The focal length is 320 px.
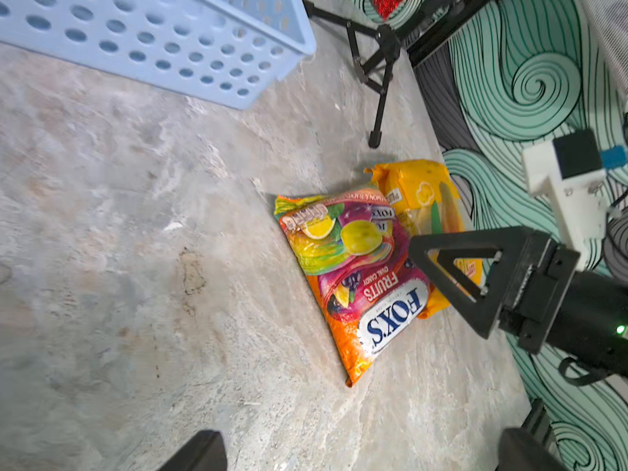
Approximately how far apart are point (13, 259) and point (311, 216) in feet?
0.597

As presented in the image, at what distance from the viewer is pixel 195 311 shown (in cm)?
21.5

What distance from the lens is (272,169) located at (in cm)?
31.1

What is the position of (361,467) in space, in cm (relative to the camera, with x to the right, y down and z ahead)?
(3.8, 17.4, 24.3)

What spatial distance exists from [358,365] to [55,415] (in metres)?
0.187

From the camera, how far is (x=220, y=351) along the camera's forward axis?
21.4cm

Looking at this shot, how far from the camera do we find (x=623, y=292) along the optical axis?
177 millimetres

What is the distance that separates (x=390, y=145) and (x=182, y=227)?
36.2 centimetres

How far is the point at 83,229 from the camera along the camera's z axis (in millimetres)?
196

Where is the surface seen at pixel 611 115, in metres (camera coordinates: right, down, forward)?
(0.528, -0.202, 0.517)

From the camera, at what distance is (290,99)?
0.370m

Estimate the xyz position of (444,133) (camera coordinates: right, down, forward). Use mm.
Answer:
(312, -225, 748)

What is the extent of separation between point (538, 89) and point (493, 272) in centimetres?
61.2

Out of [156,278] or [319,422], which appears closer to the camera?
[156,278]

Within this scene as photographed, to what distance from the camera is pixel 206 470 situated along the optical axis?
0.085 meters

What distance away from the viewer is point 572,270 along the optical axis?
0.567ft

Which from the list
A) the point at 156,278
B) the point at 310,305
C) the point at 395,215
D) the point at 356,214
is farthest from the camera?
the point at 395,215

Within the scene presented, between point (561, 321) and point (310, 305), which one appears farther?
point (310, 305)

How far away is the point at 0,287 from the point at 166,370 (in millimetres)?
80

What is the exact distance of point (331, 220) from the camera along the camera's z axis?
29.6 centimetres

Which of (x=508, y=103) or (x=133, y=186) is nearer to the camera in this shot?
(x=133, y=186)

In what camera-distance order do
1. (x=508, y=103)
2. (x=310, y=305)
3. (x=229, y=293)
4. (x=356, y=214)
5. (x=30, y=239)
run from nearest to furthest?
(x=30, y=239) → (x=229, y=293) → (x=310, y=305) → (x=356, y=214) → (x=508, y=103)

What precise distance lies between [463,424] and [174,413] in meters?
0.326
